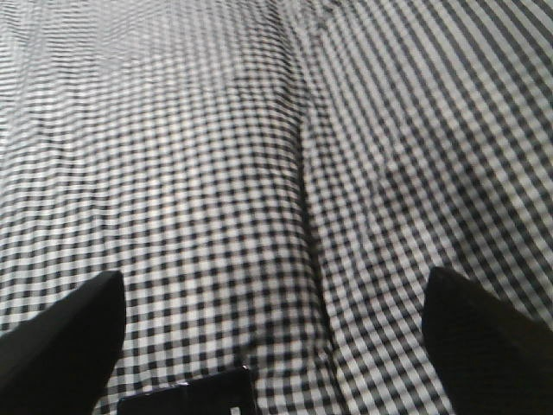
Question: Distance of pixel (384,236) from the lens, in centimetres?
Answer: The camera is 63.3 cm from pixel (384,236).

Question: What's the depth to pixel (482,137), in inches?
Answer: About 23.4 in.

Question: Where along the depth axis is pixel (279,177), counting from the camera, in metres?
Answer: Somewhere near 0.651 m.

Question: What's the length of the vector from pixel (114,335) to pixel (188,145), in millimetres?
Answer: I'd say 599 mm.

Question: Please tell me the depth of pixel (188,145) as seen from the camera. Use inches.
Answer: About 27.2 in.

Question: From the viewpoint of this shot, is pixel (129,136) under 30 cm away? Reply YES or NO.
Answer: NO

